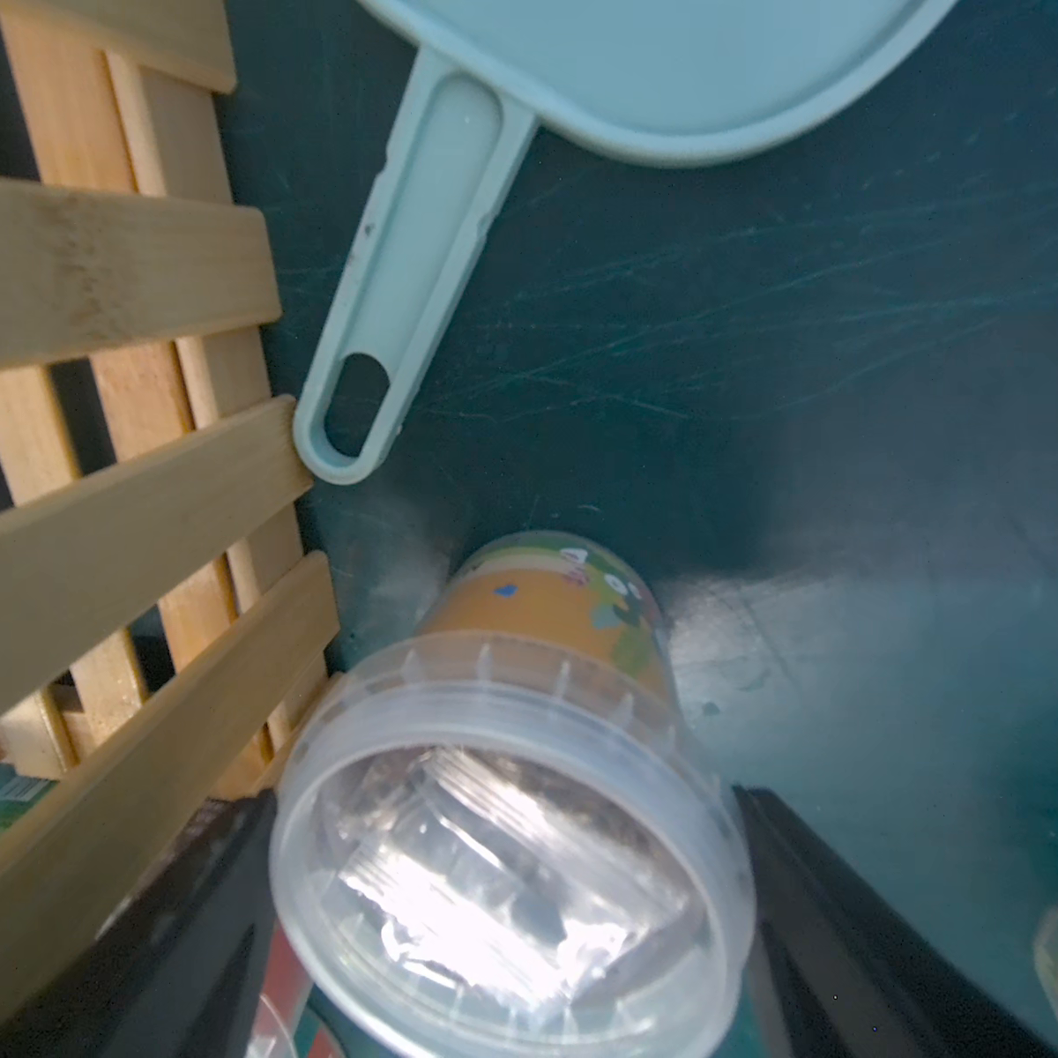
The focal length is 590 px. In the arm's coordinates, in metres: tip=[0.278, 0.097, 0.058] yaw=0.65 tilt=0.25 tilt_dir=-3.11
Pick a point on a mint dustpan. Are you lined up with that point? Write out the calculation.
Mint dustpan: at (425, 228)
Spot straight below the gripper: (541, 651)
Error right in the picture ≈ -0.024 m
Error up in the picture ≈ 0.089 m
Picture right, in the arm's axes = (cos(yaw), sin(yaw)) = (cos(0.65), sin(0.65)) = (0.796, 0.605)
Picture up, in the arm's axes = (-sin(yaw), cos(yaw)) = (-0.605, 0.796)
Move = error right · picture right + error up · picture up = -0.024 · (0.796, 0.605) + 0.089 · (-0.605, 0.796) = (-0.073, 0.056) m
Goal = tip + move = (0.278, 0.097) + (-0.073, 0.056) = (0.205, 0.153) m
Distance to move = √((-0.073)² + 0.056²) = 0.092 m
Lined up (within 0.02 m)? 0.092 ≥ 0.02, so no
